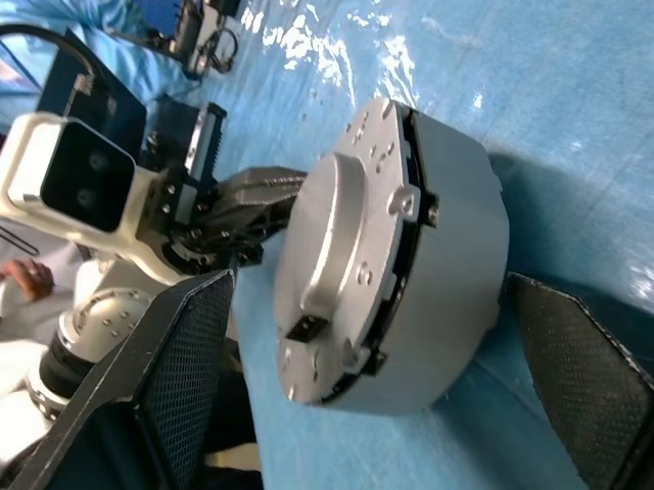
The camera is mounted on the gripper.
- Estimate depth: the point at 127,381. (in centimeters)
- 6 centimeters
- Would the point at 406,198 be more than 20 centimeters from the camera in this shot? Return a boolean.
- False
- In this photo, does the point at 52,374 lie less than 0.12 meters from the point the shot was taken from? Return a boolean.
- False
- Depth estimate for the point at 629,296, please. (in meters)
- 0.09 meters
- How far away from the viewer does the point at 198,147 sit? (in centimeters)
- 20 centimeters
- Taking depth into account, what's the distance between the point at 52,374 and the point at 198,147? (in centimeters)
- 19 centimeters
